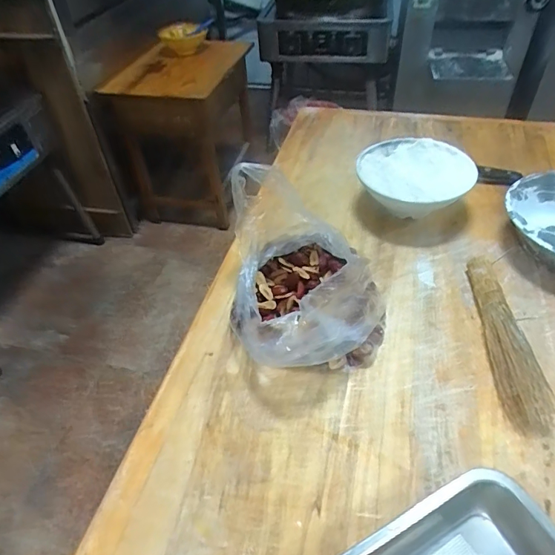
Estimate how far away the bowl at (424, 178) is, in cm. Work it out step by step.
Edge pixels: (356, 175), (478, 175)
True size ~ 21.5 cm
Size in the image = 478 - 356 = 122 px
Focal length ~ 440 px
Distance = focal length * true size / size in the image = 440 * 21.5 / 122 = 77.5 cm
